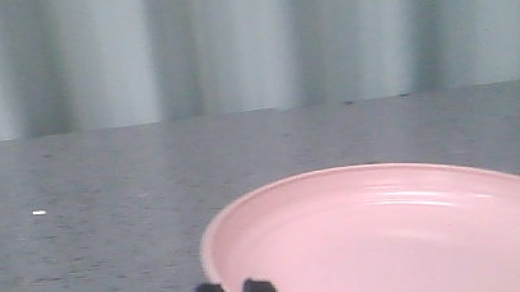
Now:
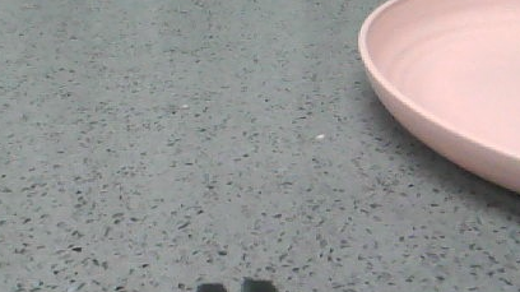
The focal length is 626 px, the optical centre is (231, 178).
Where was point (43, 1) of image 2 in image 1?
out of view
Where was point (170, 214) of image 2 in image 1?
out of view
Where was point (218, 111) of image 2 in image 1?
out of view
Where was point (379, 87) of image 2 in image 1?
out of view
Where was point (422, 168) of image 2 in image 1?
out of view
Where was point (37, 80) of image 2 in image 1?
out of view
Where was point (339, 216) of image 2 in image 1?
out of view
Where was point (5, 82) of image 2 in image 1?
out of view
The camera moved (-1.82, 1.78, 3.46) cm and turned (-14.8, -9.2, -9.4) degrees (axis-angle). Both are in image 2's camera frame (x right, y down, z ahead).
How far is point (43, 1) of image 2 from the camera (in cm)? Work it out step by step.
Same point in image 1: out of view, so can't triangulate
Depth by eye: about 39.2 cm
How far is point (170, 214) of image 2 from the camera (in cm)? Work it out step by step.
Same point in image 1: out of view, so can't triangulate
Depth by eye: about 21.4 cm
